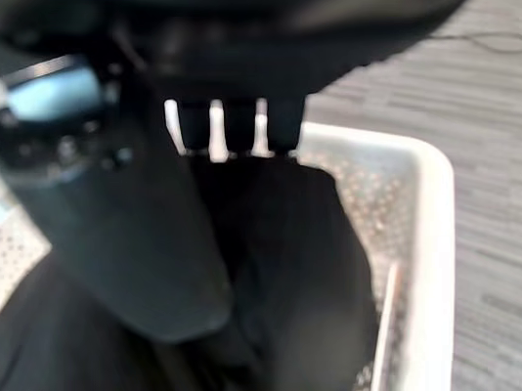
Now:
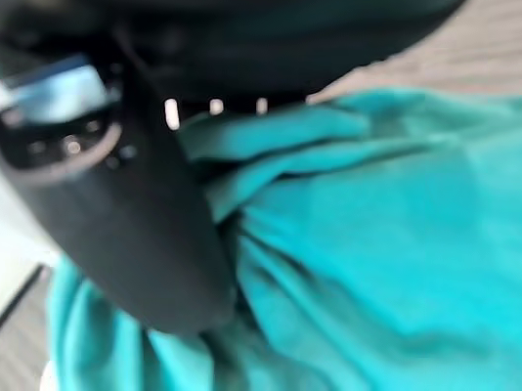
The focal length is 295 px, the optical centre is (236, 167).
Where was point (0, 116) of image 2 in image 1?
on the gripper
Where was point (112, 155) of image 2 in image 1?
on the gripper
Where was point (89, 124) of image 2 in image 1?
on the gripper
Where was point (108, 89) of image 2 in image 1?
on the gripper
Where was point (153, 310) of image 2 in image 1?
on the gripper
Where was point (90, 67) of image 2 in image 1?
on the gripper
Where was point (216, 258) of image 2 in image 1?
on the gripper
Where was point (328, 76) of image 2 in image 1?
on the gripper
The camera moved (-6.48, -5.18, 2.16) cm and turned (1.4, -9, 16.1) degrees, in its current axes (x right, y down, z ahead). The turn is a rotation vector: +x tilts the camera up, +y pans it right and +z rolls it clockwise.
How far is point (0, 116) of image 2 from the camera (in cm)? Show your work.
In image 1: it moves with the camera, so can't triangulate
Depth: about 4.9 cm
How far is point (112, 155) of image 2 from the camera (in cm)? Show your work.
In image 1: it moves with the camera, so can't triangulate
Depth: about 4.5 cm
